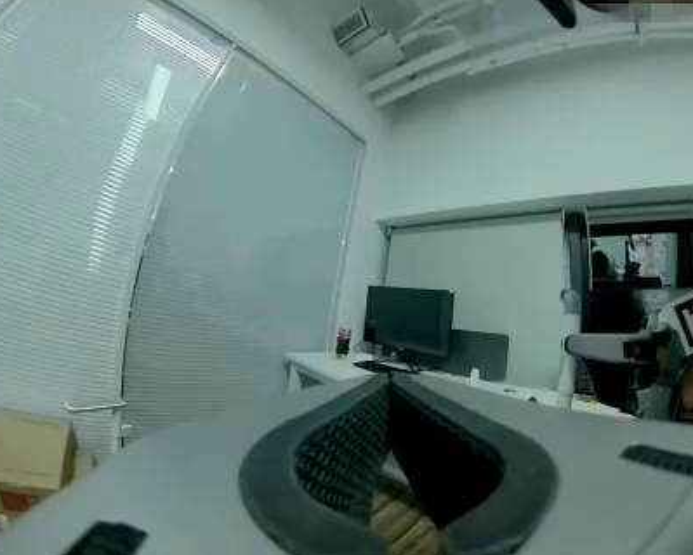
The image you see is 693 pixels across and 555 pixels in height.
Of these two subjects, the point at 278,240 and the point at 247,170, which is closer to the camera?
the point at 247,170

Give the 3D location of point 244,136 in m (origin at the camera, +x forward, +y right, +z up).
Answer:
(1.275, -0.571, 0.746)

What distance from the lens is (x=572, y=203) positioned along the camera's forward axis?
110.4cm

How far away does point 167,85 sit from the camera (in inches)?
37.74

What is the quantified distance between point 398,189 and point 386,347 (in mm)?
1179

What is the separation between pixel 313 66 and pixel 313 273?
4.724ft

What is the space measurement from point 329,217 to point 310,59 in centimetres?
114.1

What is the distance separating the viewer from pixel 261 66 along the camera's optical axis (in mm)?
1268

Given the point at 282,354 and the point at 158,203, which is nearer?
the point at 158,203

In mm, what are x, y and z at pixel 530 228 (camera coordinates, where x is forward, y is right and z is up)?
(1315, 1100, 288)

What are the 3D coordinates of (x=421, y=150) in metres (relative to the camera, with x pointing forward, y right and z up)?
(1.842, 0.566, 1.003)

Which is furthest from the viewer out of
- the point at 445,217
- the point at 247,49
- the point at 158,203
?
the point at 445,217

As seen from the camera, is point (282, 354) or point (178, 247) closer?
point (178, 247)

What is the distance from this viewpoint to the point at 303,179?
5.115 ft

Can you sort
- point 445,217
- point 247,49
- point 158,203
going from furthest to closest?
1. point 445,217
2. point 247,49
3. point 158,203

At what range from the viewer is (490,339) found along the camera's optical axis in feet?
3.93

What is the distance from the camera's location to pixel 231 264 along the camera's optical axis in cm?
129.5

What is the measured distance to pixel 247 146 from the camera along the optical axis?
1294mm

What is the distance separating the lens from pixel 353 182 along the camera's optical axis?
186.1 cm

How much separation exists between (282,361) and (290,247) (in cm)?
66.6

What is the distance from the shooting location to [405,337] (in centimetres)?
145.1

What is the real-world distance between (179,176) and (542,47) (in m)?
2.19

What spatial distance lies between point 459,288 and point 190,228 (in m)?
1.55
